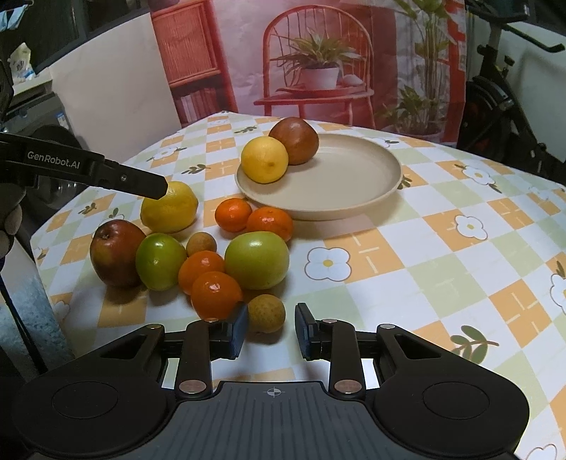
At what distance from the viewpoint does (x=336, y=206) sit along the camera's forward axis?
10.35 inches

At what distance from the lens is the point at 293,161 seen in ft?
1.060

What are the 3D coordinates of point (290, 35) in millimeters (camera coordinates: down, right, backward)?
(-706, 64, -670)

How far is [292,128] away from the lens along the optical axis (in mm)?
304

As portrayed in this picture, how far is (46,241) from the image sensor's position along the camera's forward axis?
0.328 m

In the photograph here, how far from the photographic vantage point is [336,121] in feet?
2.979

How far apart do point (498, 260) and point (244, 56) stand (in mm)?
889

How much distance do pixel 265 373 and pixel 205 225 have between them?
0.175 m

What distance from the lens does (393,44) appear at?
2.267 ft

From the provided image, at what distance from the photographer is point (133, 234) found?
0.217 metres

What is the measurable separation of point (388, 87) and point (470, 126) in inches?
20.71

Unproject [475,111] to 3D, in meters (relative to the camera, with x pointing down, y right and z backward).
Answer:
(-0.640, 0.962, -0.839)

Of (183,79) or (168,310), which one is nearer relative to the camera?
(168,310)

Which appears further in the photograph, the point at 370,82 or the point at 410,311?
the point at 370,82

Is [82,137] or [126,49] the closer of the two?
[126,49]

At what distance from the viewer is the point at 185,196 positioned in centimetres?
25.6

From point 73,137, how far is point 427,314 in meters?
1.416
